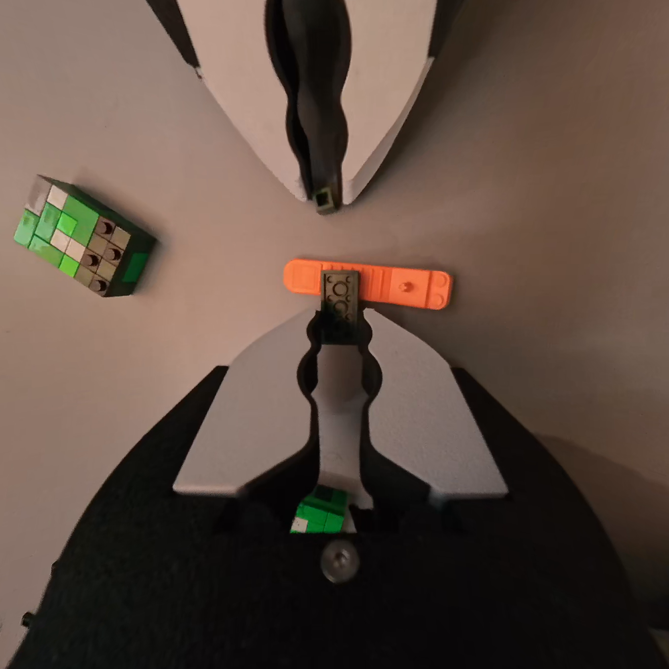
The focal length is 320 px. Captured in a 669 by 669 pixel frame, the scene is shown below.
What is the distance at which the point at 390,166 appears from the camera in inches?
5.46

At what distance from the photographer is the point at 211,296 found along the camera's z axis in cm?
15.9

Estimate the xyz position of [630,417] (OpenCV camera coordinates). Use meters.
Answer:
(0.135, 0.038, 0.147)

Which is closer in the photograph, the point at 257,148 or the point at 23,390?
the point at 257,148

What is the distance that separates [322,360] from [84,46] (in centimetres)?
17.4

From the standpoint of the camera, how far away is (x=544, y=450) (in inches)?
2.80

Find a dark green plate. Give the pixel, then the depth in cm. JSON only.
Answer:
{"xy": [340, 296], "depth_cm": 13.9}

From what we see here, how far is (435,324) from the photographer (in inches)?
5.88

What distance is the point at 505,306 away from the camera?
0.144 meters

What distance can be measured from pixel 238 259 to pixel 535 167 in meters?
0.134

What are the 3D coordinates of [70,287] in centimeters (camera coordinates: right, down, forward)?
(-13.5, -2.4, 16.5)

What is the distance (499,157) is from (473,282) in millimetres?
51

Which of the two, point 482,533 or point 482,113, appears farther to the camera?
point 482,113

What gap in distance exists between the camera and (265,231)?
150 millimetres

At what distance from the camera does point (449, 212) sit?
0.458 feet

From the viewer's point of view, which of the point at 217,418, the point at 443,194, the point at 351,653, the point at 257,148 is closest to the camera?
the point at 351,653

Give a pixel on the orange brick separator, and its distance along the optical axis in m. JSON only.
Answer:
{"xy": [401, 289], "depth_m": 0.138}

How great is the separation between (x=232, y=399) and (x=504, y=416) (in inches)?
2.70

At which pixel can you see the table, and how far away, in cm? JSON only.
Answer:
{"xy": [84, 242], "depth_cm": 14.3}

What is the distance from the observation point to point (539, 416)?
0.498 feet
